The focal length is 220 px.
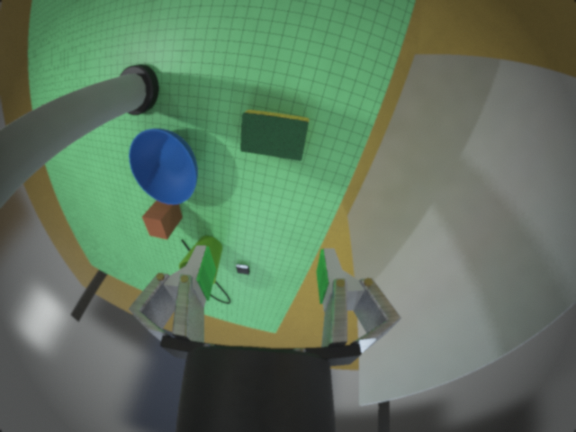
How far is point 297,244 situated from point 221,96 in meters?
0.31

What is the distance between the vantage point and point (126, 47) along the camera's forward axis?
227mm

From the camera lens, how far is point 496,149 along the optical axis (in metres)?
0.35

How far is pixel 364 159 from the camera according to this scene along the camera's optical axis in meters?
1.22

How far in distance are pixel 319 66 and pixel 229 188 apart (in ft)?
0.83

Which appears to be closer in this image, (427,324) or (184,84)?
(184,84)

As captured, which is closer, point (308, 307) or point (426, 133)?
point (426, 133)

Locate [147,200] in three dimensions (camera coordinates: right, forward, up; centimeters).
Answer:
(-31.6, 43.1, 3.5)

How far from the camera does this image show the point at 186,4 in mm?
192

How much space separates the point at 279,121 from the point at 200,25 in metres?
0.19

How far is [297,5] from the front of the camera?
0.20m

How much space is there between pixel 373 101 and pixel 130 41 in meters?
0.40

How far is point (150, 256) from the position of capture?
57.1 cm

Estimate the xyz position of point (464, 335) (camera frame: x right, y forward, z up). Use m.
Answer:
(0.392, 0.333, -0.264)

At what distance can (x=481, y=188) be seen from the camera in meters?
0.40

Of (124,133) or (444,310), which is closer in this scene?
(124,133)

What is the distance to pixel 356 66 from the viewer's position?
238mm
